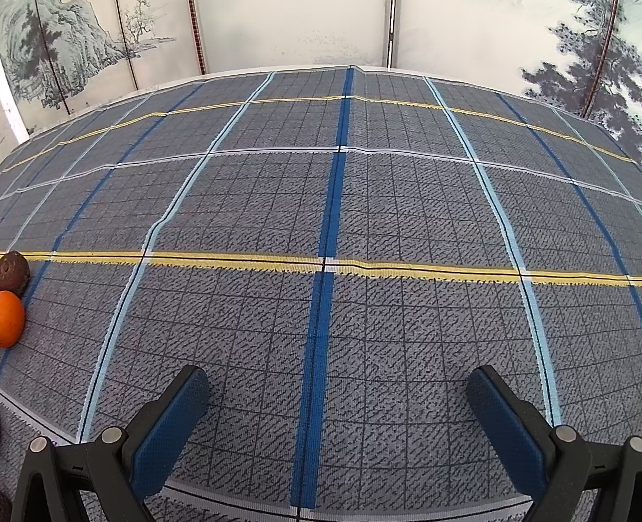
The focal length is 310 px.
(1) Tell which is farther away: the surface at (250, 276) or the surface at (281, 209).
Solution: I think the surface at (281, 209).
(2) what depth is the surface at (397, 257) at
Solution: It's about 0.147 meters away.
(3) What's the camera's distance to the surface at (390, 296)?
Solution: 0.133 meters, roughly.
(4) What's the z-distance of the surface at (484, 231) from the camera?
Solution: Approximately 0.157 meters.
(5) Please report the distance between the lens and the surface at (413, 205).
Solution: 0.172 meters.
